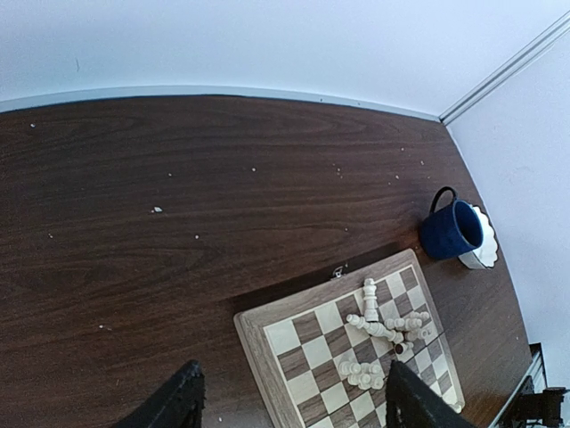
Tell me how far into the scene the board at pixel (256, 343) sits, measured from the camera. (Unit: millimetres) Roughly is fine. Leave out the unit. 285
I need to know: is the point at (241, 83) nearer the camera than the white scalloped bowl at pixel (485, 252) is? yep
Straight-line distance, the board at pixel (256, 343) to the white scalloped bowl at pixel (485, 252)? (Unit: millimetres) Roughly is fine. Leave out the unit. 494
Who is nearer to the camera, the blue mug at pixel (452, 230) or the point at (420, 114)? blue mug at pixel (452, 230)
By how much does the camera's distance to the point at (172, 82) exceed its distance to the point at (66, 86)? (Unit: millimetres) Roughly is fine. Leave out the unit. 87
